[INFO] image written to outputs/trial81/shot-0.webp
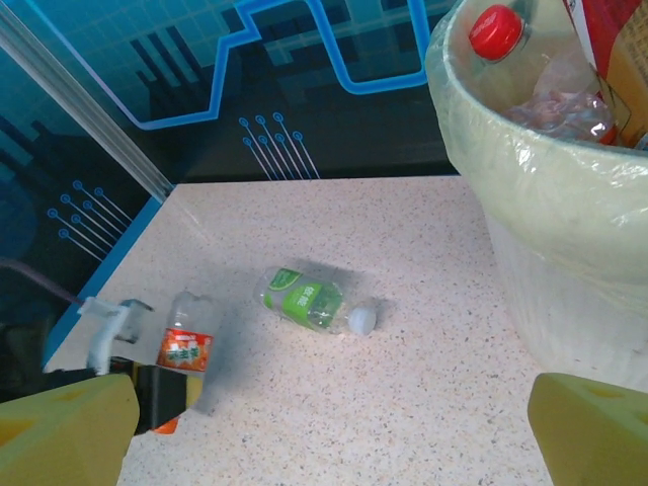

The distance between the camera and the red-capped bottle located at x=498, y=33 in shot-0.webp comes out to 24.5cm.
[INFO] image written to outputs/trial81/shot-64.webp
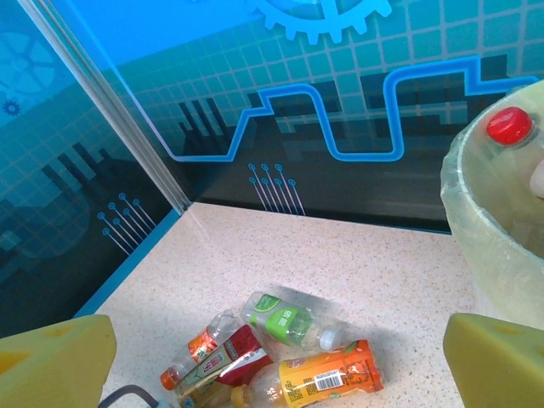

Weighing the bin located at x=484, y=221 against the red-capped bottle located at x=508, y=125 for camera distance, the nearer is the bin.
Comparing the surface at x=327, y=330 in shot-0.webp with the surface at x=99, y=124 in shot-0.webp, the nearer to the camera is the surface at x=327, y=330 in shot-0.webp.
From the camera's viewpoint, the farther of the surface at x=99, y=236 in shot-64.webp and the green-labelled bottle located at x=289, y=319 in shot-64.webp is the surface at x=99, y=236 in shot-64.webp.
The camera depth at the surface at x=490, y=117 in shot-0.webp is 17.9cm.
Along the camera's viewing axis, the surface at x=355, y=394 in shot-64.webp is 43.9cm out.
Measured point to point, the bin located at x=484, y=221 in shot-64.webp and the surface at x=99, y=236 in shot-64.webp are 85.3cm apart.
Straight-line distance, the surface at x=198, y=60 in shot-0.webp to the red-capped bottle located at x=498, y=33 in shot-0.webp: 48.4cm.
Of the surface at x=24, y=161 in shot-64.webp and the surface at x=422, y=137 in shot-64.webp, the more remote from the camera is the surface at x=24, y=161 in shot-64.webp.
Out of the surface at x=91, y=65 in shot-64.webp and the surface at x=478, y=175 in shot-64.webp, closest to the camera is the surface at x=478, y=175 in shot-64.webp.
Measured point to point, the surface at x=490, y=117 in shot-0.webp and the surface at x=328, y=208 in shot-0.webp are 46.7cm apart.
